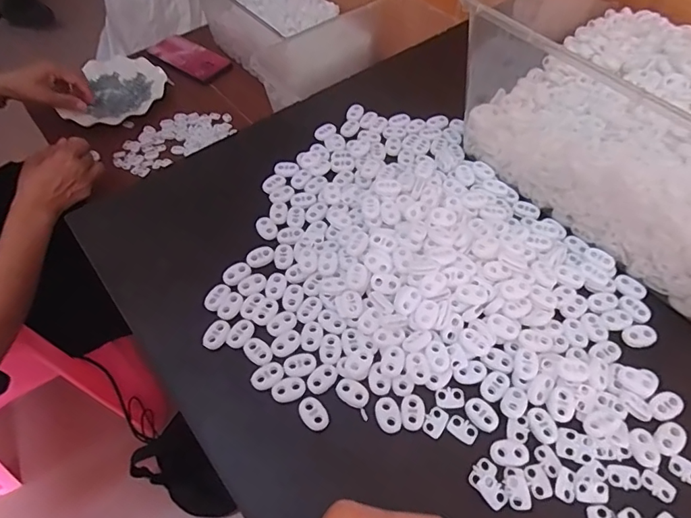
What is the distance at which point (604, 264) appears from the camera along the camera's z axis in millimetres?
379

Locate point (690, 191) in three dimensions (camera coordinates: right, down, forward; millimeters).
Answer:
(249, -49, 360)

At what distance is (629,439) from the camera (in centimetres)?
30.8

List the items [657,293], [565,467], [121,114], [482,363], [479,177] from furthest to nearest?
[121,114] → [479,177] → [657,293] → [482,363] → [565,467]

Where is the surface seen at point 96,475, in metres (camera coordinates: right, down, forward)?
(-0.546, 0.475, 1.052)

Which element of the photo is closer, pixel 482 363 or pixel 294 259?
pixel 482 363

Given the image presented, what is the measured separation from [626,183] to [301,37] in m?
0.55

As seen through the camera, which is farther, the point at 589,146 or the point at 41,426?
the point at 41,426

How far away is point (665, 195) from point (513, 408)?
0.18m

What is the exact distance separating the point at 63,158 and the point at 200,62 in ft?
1.21

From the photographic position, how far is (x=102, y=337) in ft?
2.65

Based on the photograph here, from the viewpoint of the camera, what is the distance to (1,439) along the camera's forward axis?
102.7 cm

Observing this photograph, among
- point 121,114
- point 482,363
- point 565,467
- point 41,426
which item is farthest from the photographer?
point 41,426

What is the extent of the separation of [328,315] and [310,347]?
28mm

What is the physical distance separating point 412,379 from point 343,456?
0.219 feet

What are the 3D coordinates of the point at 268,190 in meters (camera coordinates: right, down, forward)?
(-0.068, -0.061, 0.429)

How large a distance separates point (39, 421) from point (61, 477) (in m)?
0.13

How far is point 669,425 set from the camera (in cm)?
31.4

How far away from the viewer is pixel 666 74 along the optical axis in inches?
16.61

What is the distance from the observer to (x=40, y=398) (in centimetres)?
103.0

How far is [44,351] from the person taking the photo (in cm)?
74.8

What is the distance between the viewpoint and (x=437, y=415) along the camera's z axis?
12.54 inches

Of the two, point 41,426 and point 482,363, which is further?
point 41,426
